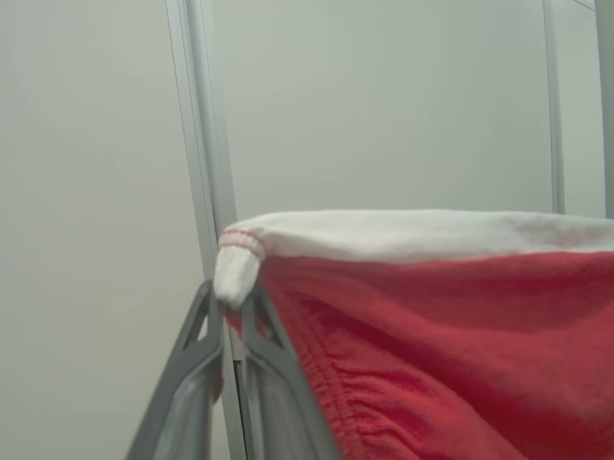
Q1. Camera distance of the point at (388, 181)? Roughly is fine.
A1. Maybe 0.76 metres.

Q2. What's the camera depth reading for the point at (74, 451)? Roughly is fine.
A2. Looks like 0.42 metres.

Q3. Does the gap between the lens and the point at (393, 53) exceed 0.41 metres?
A3. Yes.

Q4. Depth comparison between the point at (117, 207) and the point at (529, 9): which is farther?
A4. Probably the point at (529, 9).

Q5. Depth reading at the point at (31, 353)? Roughly is fine.
A5. 0.40 metres or so.

Q6. Between the point at (117, 207) and the point at (31, 353), how far is it? Roughly is fine.
A6. It comes to 0.22 metres.

